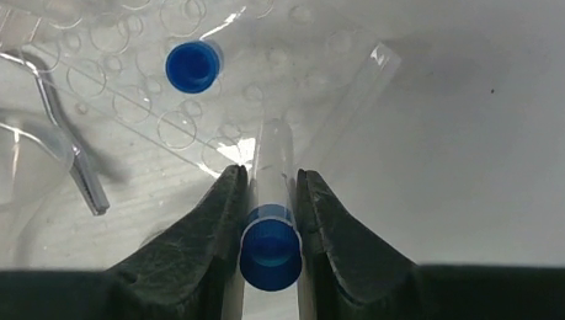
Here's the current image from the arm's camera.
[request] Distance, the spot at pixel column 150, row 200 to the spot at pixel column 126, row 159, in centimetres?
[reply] 2.2 cm
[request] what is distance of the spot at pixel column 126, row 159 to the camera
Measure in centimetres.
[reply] 23.8 cm
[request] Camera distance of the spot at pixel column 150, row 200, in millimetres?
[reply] 244 mm
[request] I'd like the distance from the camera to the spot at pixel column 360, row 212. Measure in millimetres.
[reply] 244 mm
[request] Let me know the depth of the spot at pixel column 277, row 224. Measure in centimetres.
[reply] 11.3 cm
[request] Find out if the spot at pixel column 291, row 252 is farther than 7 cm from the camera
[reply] yep
